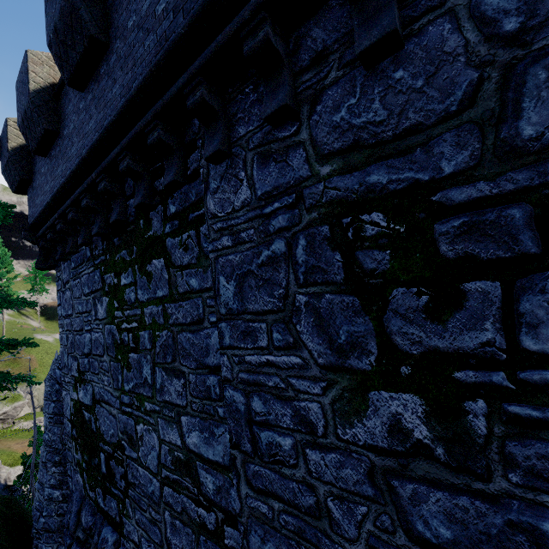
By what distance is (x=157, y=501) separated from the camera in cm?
473

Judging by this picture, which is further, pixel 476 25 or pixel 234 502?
pixel 234 502

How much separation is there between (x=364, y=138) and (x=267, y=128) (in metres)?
1.18

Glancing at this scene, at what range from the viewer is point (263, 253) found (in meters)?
3.08

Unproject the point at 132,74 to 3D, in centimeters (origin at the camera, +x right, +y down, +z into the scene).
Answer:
(-205, -289, 396)

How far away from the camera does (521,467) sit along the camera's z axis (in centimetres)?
174

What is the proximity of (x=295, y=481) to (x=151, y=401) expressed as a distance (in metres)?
3.07

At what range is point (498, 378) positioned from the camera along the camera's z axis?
5.90 feet

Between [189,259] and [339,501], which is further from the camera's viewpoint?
[189,259]

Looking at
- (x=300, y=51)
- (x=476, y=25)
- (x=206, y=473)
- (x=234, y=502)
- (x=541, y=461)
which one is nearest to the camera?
(x=541, y=461)

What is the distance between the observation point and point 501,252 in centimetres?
178

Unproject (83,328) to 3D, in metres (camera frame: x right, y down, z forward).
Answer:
(-4.88, 1.37, 7.02)

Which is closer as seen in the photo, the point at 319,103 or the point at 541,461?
the point at 541,461

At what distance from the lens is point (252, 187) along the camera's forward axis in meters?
3.18

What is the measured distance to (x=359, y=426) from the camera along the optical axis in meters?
2.40

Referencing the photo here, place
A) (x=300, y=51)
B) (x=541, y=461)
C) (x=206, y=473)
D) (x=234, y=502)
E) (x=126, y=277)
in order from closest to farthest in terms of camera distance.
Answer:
1. (x=541, y=461)
2. (x=300, y=51)
3. (x=234, y=502)
4. (x=206, y=473)
5. (x=126, y=277)

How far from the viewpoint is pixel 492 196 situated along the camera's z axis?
71.0 inches

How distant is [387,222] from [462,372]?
122 cm

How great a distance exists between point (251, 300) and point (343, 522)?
2277 mm

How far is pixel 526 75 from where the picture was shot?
66.6 inches

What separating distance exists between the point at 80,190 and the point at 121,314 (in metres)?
2.72

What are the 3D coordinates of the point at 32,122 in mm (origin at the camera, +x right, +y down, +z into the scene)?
(-5587, -3510, 6328)

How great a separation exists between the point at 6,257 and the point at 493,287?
6171 centimetres
